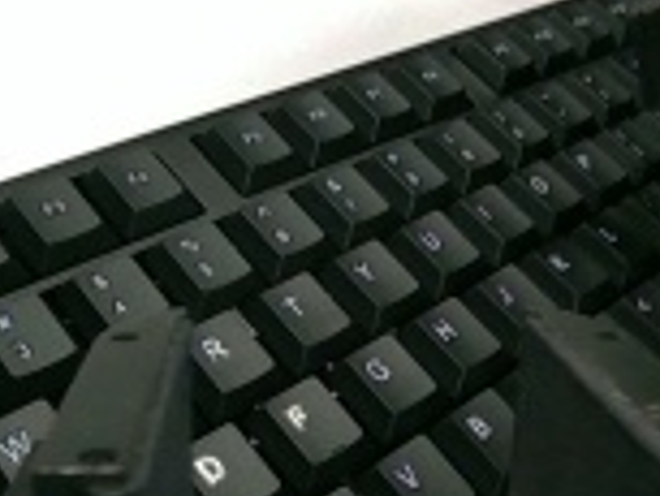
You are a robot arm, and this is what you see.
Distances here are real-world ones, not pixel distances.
distance the spot at (325, 269) to the spot at (122, 260)	1.6 inches
the spot at (653, 304) distance from lens	8.0 inches
farther from lens, the spot at (334, 178) or the letter keys at (295, 420)	the spot at (334, 178)
camera proximity the spot at (325, 269) vs the spot at (105, 6)	the spot at (325, 269)
the spot at (105, 66) observed depth	9.5 inches
depth to the spot at (278, 196)	7.5 inches
the letter keys at (295, 420) to the spot at (105, 6) dist	5.9 inches
